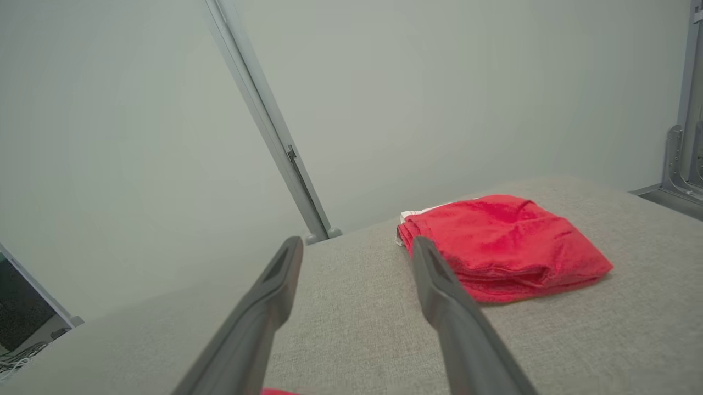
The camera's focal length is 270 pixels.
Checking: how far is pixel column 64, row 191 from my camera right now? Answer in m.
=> Approx. 0.749 metres.
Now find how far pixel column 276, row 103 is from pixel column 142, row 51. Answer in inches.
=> Approx. 12.9 inches.
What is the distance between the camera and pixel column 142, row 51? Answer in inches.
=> Approx. 24.1 inches.
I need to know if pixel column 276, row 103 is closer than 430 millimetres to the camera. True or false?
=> False.
